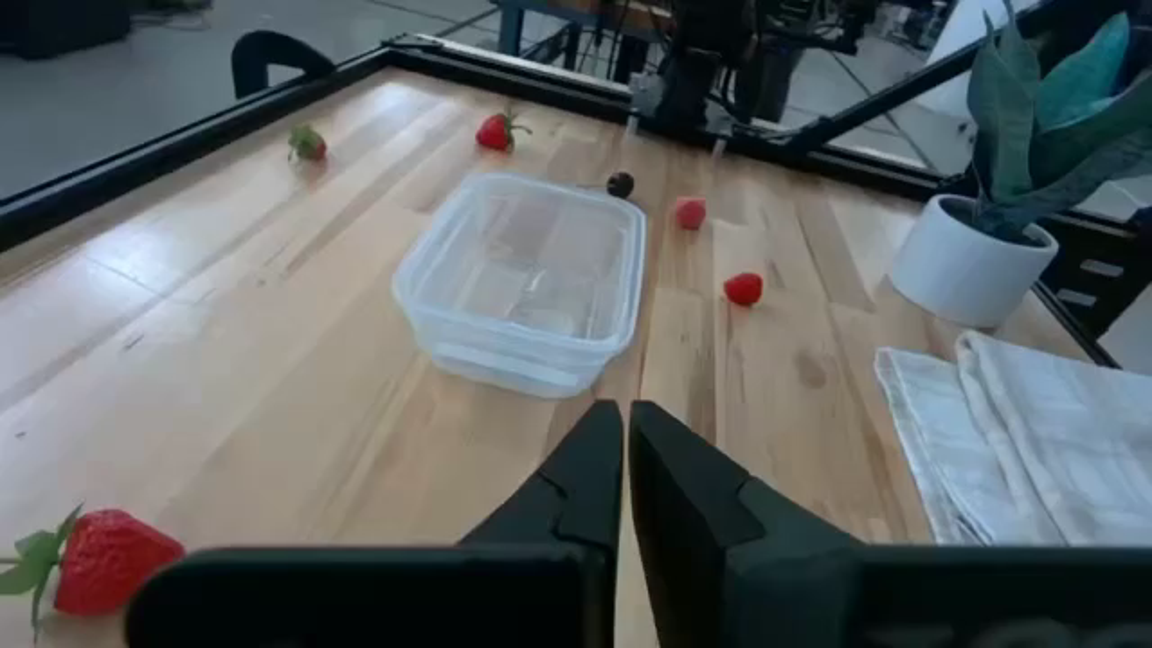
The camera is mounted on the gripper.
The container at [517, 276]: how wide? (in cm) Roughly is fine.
I'd put it at 12 cm.

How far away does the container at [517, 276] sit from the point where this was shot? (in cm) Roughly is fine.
Roughly 40 cm.

